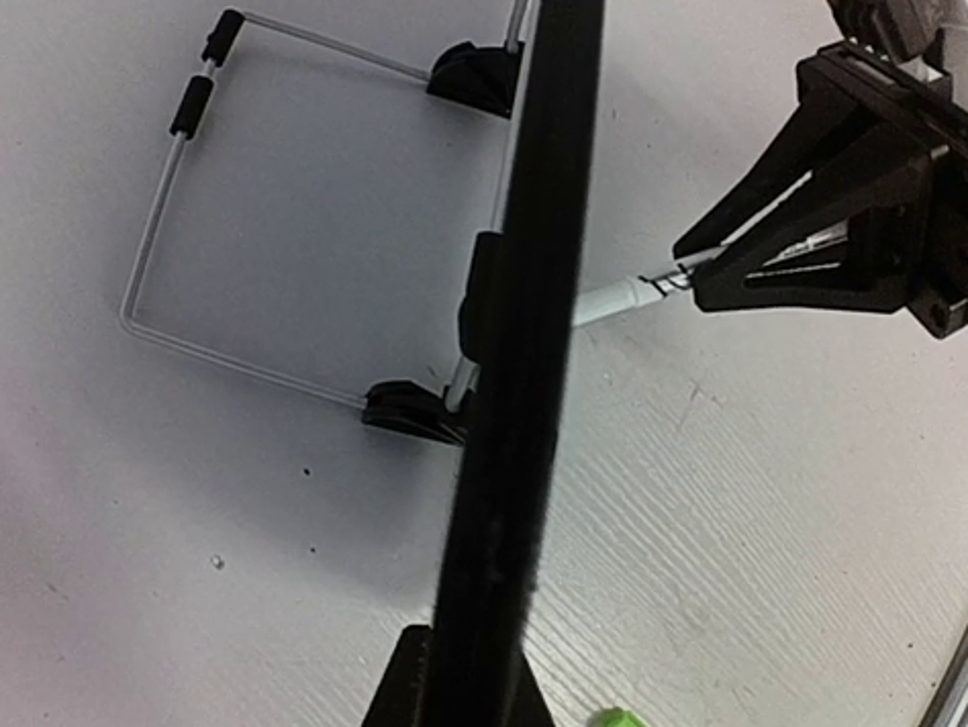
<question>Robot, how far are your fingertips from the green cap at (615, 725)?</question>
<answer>8 inches</answer>
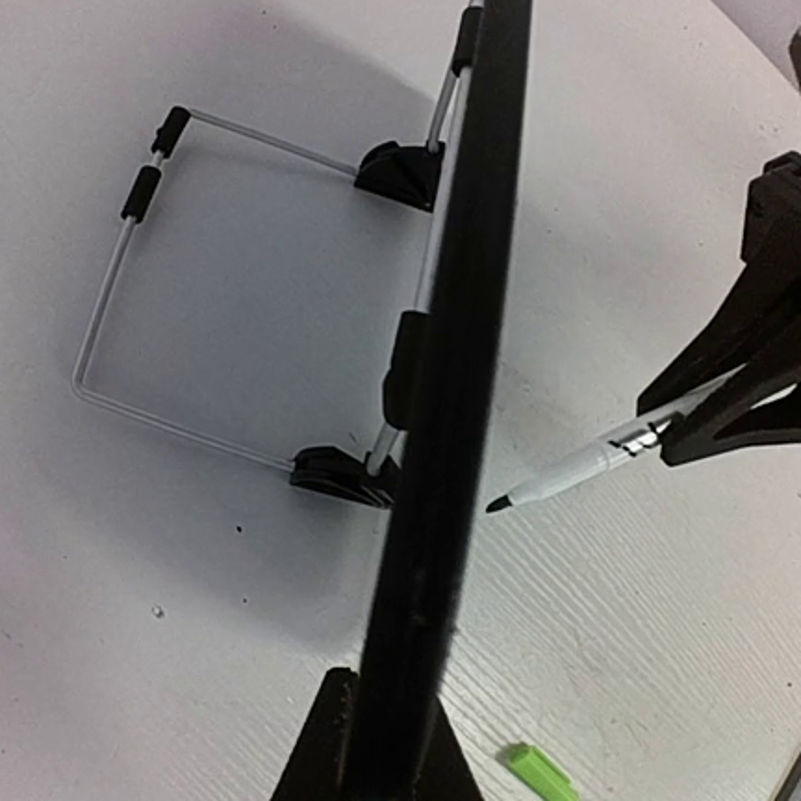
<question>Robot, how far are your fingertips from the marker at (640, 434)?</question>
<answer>4 inches</answer>
